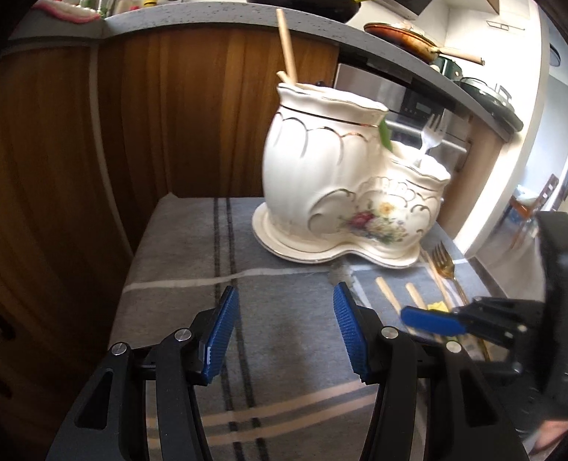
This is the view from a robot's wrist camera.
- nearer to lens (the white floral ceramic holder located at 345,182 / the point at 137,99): The white floral ceramic holder located at 345,182
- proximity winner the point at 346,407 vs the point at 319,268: The point at 346,407
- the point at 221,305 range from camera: 97 mm
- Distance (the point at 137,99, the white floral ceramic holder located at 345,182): 398 mm
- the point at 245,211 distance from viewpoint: 261 mm
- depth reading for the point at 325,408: 118 mm
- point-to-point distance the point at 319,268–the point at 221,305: 138 mm
